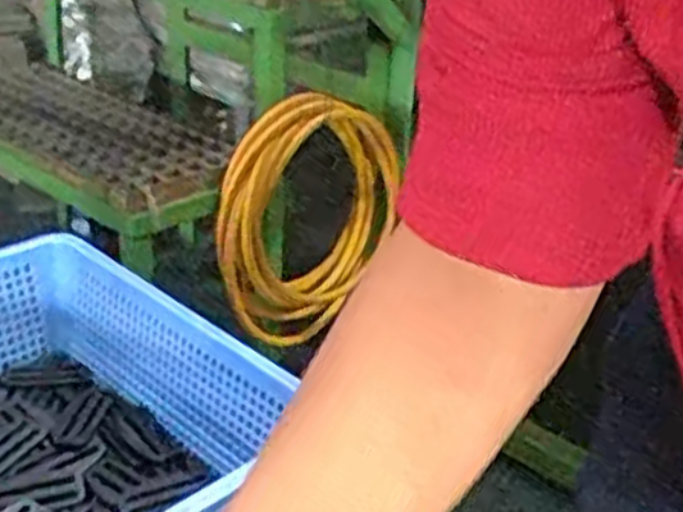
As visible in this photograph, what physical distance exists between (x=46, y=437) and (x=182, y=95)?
167.7 centimetres

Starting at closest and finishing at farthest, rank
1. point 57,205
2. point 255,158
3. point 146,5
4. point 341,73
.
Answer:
point 255,158, point 341,73, point 57,205, point 146,5

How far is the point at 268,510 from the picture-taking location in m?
0.33

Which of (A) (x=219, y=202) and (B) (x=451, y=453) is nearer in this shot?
(B) (x=451, y=453)

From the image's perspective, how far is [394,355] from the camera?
0.34m

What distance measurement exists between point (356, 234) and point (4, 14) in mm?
1464

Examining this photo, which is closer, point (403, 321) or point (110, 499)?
point (403, 321)

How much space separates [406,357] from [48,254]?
416 millimetres

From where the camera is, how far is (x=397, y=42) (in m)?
1.59

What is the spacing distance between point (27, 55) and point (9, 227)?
648 millimetres

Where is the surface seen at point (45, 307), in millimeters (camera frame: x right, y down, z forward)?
(-219, 38, 679)

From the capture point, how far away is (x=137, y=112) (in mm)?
2376

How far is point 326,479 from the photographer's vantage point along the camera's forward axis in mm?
331

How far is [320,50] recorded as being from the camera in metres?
1.47

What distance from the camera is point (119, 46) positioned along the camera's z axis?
2.40 m

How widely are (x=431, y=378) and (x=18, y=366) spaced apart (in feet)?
1.38

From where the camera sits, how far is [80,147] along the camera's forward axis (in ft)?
6.98

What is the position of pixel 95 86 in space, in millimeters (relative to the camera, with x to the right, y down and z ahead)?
(-613, -423, 2282)

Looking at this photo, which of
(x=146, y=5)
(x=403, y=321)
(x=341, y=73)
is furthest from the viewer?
(x=146, y=5)

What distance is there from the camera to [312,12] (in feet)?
4.67

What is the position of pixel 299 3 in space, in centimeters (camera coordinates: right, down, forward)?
(-6.5, -38.7, 139.9)

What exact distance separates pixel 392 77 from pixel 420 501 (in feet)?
4.33
